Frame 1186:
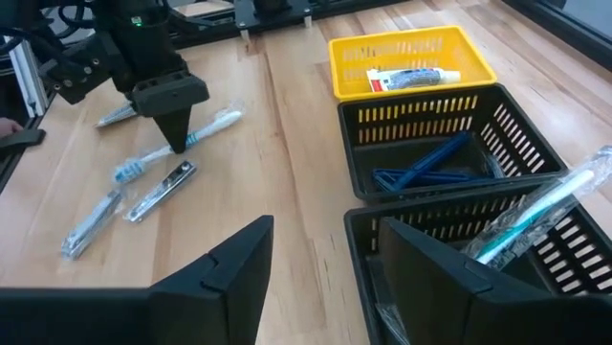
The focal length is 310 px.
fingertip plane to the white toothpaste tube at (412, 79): 25.6 cm
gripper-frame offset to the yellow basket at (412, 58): right 12.3 cm, up 5.6 cm, forward 31.1 cm
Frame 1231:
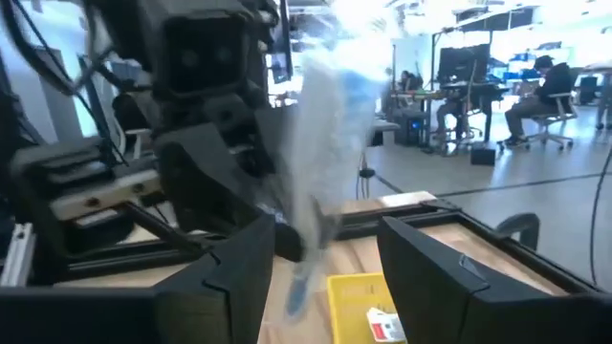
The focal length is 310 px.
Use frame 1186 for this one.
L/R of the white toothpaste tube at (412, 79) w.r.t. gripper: right
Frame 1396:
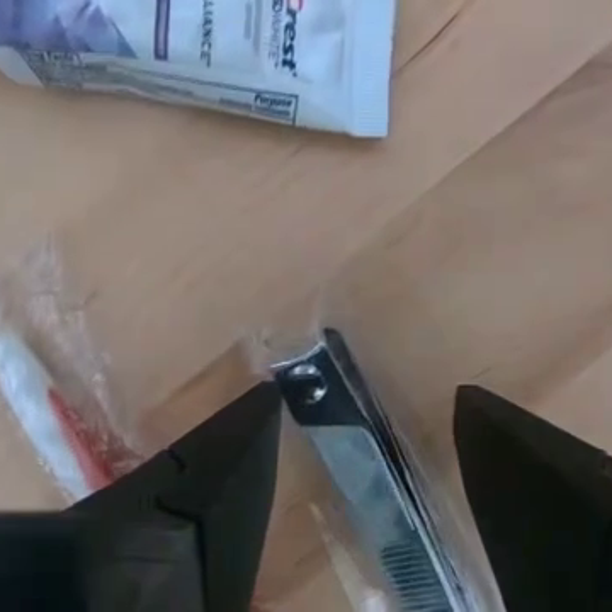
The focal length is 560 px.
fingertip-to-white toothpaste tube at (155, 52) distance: 8.4 cm
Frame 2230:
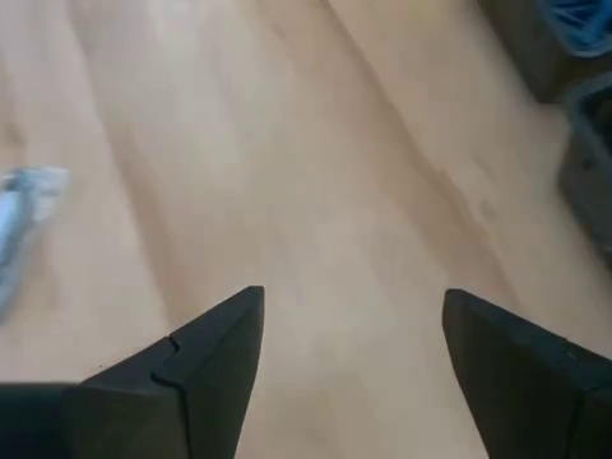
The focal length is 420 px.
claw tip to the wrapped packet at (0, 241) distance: 19.2 cm
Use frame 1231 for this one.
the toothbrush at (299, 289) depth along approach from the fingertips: 0.9 cm
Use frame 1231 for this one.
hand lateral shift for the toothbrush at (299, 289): left 1.2 cm
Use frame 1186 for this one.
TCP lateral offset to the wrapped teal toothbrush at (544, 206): right 14.6 cm
